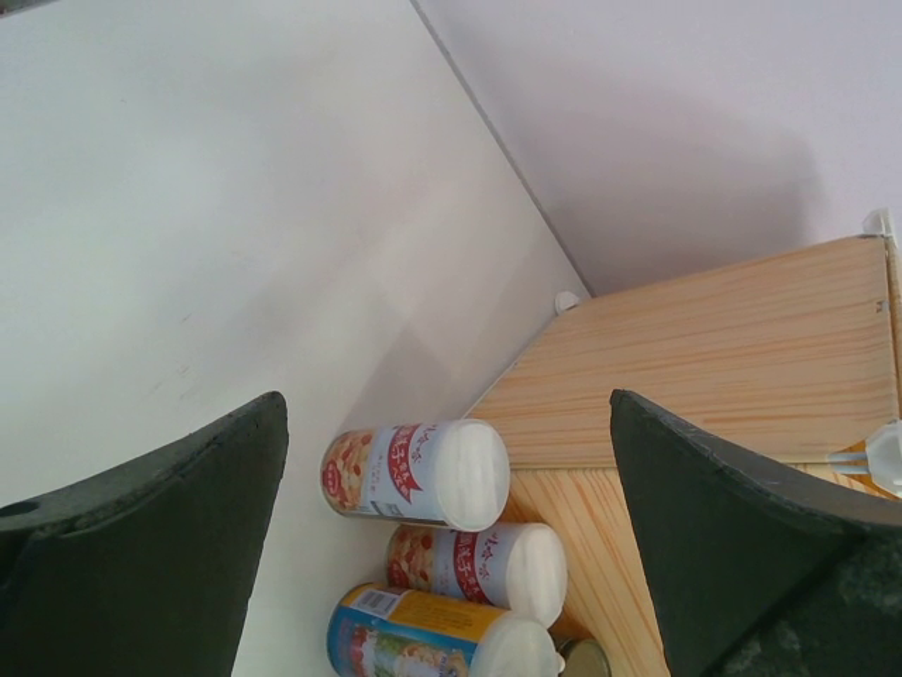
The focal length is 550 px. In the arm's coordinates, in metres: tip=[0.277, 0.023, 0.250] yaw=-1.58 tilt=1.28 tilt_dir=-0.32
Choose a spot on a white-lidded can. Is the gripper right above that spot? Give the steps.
White-lidded can: pixel (509, 564)
Spot straight below the gripper: (149, 455)
Gap right in the picture ≈ 0.181 m
Gap up in the picture ≈ -0.065 m
Picture right, in the arm's axes = (cos(yaw), sin(yaw)) = (cos(-1.58), sin(-1.58)) = (-0.009, -1.000)
Picture up, in the arm's axes = (-sin(yaw), cos(yaw)) = (1.000, -0.009)
Move = gap right × picture right + gap up × picture up = 0.181 × (-0.009, -1.000) + (-0.065) × (1.000, -0.009) = (-0.067, -0.180) m
Target = tip + move = (0.277, 0.023) + (-0.067, -0.180) = (0.210, -0.157) m
Length of the move = √((-0.067)² + (-0.180)²) = 0.192 m
Lined up (within 0.02 m)? 0.192 ≥ 0.02, so no
